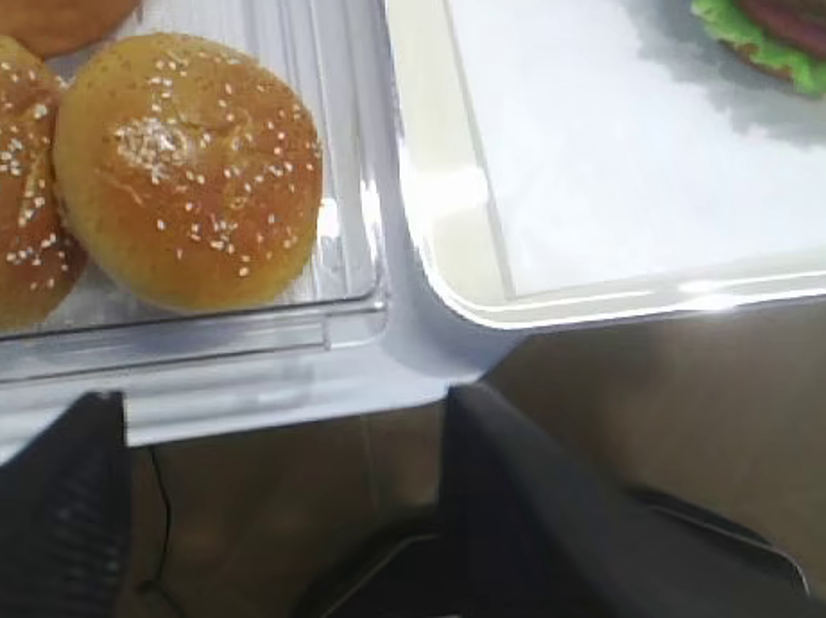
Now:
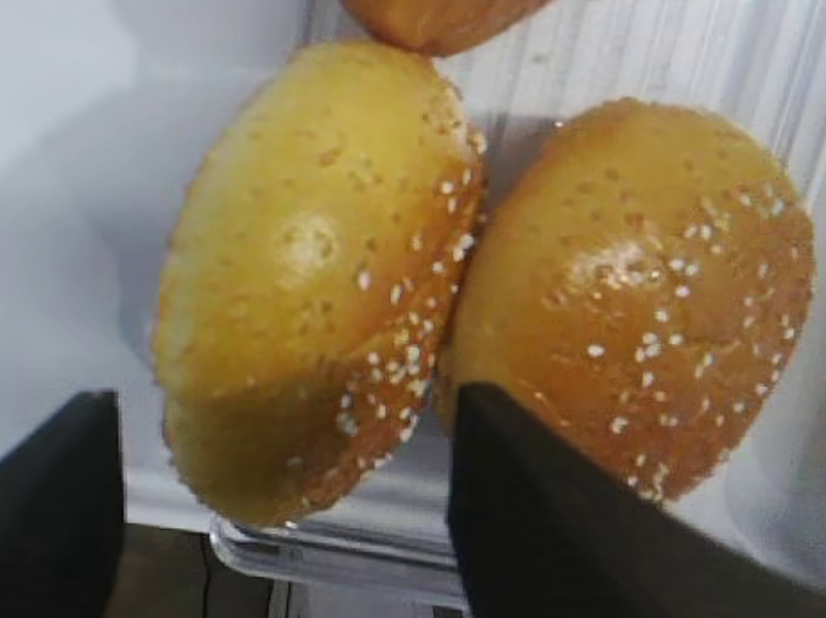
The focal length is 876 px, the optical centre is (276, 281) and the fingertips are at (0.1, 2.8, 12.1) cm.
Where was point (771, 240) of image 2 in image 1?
[231, 76]
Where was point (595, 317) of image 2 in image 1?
[113, 115]
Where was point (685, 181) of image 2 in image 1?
[156, 47]
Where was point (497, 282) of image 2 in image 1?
[63, 122]
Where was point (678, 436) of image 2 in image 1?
[212, 192]
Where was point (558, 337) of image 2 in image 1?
[97, 133]
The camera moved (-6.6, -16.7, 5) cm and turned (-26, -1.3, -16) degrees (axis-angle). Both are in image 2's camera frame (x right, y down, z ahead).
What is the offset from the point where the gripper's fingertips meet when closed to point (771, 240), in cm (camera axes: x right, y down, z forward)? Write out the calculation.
In image 1: (231, 76)
Lens distortion: small
With the camera's turn undone = (231, 76) rotated by (26, 1.3, 16) degrees = (381, -430)
Parallax in y = -430 - 240 = -670 px
Pixels from centre = -430 - 281 = -711 px
Depth = (focal length * move down - pixels from centre * move ahead) / parallax = (876 * (-16.7) - (-711) * 5) / (-670) = (-14629.2 - (-3555)) / (-670) = -11074.2 / (-670) = 16.5 cm
Right of the camera = (x - centre x) * depth / focal length = (771 - 276) * 16.5 / 876 = 9.3 cm
Down from the camera = (y - centre y) * depth / focal length = (240 - 281) * 16.5 / 876 = -0.8 cm
From the fingertips = (right, down, depth) - fingertips = (9.3, -0.8, 16.5) - (0.1, 2.8, 12.1) = (9.2, -3.6, 4.4) cm
Between the fingers? no
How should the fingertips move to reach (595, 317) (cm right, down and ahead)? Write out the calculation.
In image 1: (113, 115)
Lens distortion: small
With the camera's turn undone = (113, 115) rotated by (26, 1.3, 16) degrees = (226, -415)
Parallax in y = -415 - 317 = -732 px
Pixels from centre = -415 - 281 = -696 px
Depth = (focal length * move down - pixels from centre * move ahead) / parallax = (876 * (-16.7) - (-696) * 5) / (-732) = (-14629.2 - (-3480)) / (-732) = -11149.2 / (-732) = 15.2 cm
Right of the camera = (x - centre x) * depth / focal length = (595 - 276) * 15.2 / 876 = 5.5 cm
Down from the camera = (y - centre y) * depth / focal length = (317 - 281) * 15.2 / 876 = 0.6 cm
From the fingertips = (right, down, depth) - fingertips = (5.5, 0.6, 15.2) - (0.1, 2.8, 12.1) = (5.4, -2.2, 3.1) cm
Between the fingers? no
